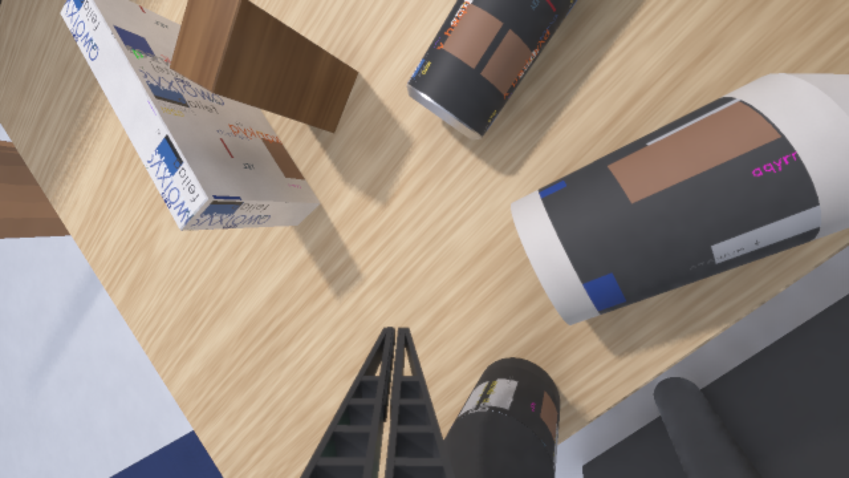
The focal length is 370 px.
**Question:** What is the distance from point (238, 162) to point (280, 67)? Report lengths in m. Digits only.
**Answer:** 0.067

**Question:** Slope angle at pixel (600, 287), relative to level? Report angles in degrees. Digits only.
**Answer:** 31

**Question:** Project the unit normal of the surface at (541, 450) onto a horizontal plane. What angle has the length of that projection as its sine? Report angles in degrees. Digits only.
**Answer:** 89

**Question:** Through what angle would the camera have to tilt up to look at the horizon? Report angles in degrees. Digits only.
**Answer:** 67

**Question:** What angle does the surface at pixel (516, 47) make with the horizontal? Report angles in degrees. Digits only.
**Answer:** 53

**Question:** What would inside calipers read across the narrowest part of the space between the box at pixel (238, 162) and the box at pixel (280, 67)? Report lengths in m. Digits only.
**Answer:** 0.027

